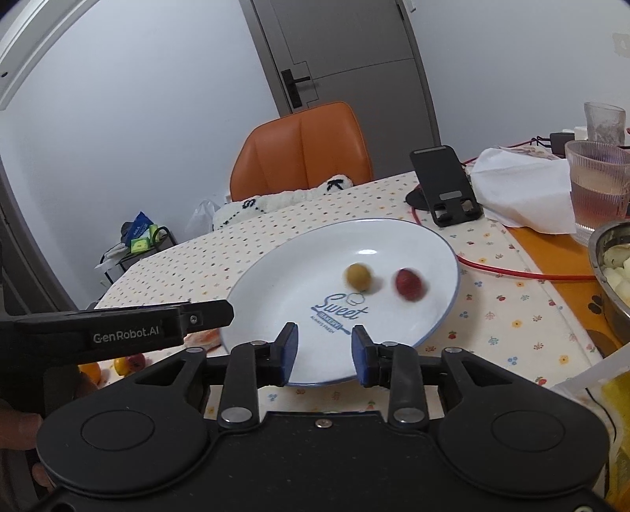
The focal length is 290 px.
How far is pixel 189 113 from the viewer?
4.923 ft

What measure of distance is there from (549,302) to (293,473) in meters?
0.23

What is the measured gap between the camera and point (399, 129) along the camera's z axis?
160.4 centimetres

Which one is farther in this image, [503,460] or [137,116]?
[137,116]

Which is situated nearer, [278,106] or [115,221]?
[278,106]

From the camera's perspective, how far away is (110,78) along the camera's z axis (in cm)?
128.6

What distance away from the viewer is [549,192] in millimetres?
219

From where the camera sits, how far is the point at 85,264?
2013 millimetres

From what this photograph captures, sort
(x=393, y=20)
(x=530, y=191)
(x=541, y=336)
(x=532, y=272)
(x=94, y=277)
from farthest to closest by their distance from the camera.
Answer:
(x=94, y=277), (x=393, y=20), (x=530, y=191), (x=532, y=272), (x=541, y=336)

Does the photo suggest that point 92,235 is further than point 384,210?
Yes

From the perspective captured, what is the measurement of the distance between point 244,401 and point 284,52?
1769 mm

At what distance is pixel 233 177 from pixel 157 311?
84.3 cm

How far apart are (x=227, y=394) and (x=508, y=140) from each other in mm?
1224

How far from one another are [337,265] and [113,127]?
2066mm

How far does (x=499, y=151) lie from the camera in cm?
31.2

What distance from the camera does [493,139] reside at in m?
1.01

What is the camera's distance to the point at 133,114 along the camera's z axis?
4.755ft

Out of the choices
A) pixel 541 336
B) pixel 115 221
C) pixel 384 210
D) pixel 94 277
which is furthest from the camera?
pixel 94 277

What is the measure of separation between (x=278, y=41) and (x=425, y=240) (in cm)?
163.7

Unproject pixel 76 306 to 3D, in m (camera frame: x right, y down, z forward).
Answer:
(-2.380, 0.445, 2.048)

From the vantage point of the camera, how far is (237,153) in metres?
1.66

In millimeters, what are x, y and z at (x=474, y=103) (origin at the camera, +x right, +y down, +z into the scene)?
(665, -693, 1045)

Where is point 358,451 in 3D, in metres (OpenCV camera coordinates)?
(0.006, 0.036, 0.047)
